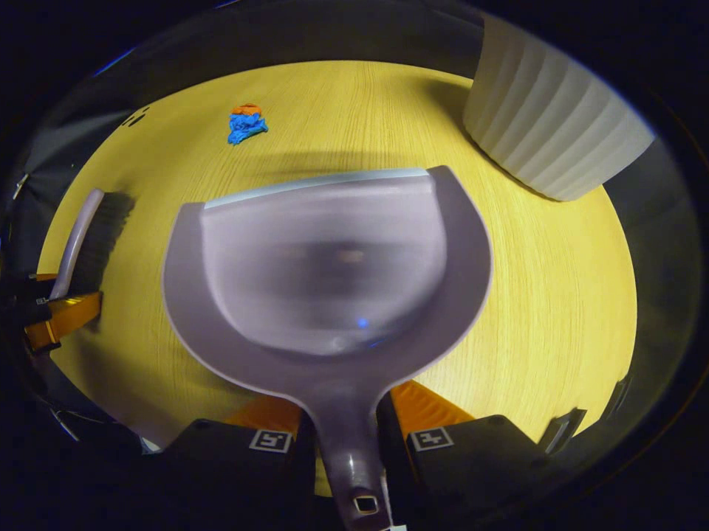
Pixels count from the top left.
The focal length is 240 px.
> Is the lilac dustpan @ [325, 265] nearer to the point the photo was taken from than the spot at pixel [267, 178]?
Yes.
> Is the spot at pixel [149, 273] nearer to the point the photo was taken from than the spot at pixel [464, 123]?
Yes.
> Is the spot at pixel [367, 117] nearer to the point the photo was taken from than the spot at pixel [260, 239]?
No.
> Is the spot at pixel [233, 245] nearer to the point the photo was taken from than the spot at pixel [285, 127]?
Yes.
